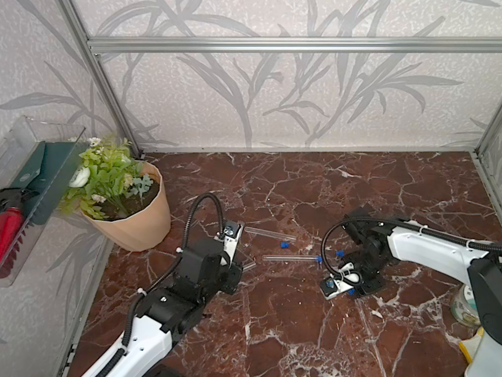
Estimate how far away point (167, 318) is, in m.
0.55
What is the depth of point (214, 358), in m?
0.82
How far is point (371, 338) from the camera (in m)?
0.85
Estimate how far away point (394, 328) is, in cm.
86.2
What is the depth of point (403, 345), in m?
0.84
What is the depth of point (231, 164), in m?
1.20
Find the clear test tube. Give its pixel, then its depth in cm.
(275, 258), 97.2 cm
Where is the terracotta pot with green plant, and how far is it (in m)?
(125, 200), 0.953 m
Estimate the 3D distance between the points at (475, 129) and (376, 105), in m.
0.36
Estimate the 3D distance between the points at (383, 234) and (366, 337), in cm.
32.6
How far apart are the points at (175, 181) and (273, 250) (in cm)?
40.6
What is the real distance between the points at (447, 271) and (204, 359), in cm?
57.0
